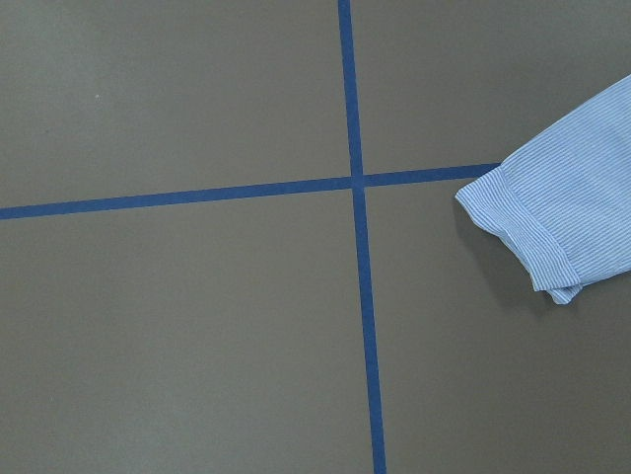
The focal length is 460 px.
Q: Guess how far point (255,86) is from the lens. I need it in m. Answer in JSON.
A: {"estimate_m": 0.381}
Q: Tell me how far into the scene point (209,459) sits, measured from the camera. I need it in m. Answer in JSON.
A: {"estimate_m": 0.378}
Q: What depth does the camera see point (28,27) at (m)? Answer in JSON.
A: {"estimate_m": 0.401}
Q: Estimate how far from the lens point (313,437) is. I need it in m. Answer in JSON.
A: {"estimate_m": 0.370}
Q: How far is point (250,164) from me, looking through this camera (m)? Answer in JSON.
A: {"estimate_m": 0.380}
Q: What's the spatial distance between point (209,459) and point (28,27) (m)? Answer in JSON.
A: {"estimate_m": 0.404}
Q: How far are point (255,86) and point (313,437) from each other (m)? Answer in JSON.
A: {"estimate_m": 0.291}
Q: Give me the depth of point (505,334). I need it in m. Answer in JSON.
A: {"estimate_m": 0.359}
